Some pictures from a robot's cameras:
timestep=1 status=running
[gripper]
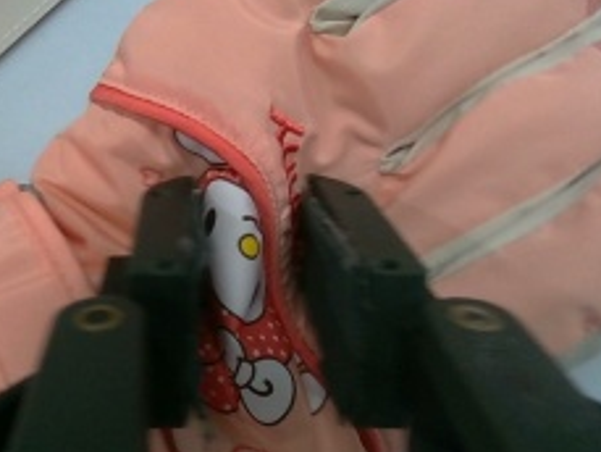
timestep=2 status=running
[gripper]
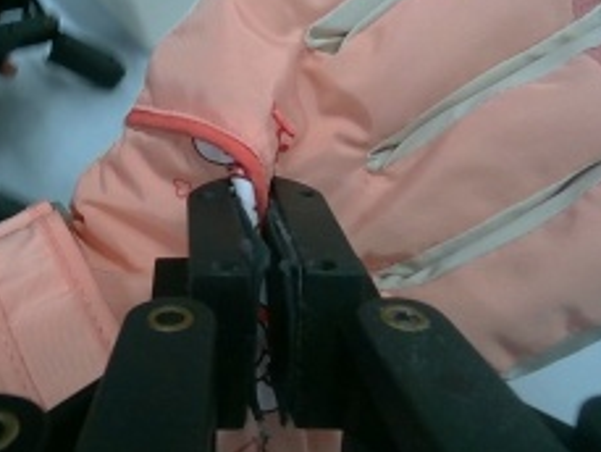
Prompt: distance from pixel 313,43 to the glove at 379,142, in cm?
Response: 2.6

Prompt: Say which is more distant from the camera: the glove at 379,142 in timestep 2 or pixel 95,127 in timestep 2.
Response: pixel 95,127 in timestep 2

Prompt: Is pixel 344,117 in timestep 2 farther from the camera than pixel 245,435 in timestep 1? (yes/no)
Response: Yes

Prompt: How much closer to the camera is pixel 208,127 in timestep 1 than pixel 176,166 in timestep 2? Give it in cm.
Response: 2.2

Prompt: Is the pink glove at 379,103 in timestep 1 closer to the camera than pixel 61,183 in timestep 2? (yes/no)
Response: Yes

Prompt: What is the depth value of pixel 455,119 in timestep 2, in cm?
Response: 12.2

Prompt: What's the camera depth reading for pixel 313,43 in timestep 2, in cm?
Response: 12.6

